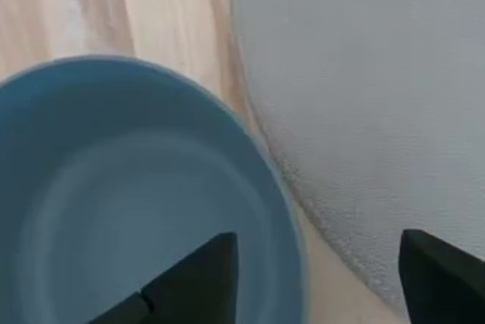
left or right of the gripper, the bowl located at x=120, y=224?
Left
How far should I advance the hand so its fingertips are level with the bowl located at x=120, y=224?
Roughly 100 millimeters
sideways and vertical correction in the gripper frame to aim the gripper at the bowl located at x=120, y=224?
Left by 80 millimeters, down by 46 millimeters
